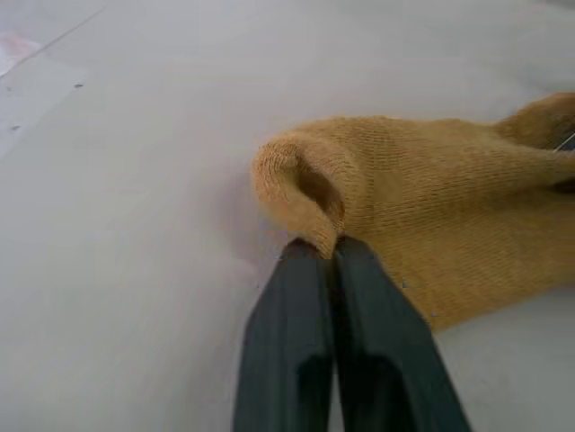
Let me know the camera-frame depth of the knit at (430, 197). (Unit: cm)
10
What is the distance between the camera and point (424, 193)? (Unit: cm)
10
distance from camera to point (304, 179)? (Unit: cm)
10
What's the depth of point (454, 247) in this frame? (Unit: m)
0.10
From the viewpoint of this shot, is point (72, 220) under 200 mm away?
yes
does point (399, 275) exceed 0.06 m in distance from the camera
yes
